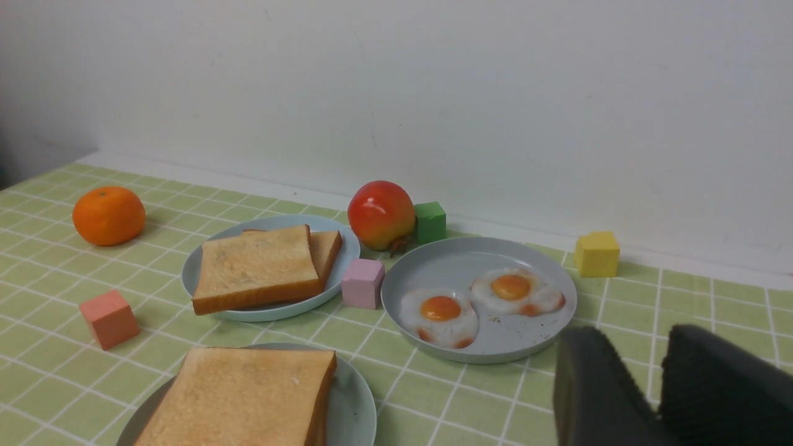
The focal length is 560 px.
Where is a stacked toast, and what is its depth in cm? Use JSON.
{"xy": [238, 396], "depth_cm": 40.3}
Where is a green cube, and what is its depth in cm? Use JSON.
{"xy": [429, 222], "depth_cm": 63.7}
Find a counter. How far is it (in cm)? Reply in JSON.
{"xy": [713, 310], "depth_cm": 52.8}
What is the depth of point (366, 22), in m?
0.63
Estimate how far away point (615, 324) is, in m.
0.52
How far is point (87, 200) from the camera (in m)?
0.66
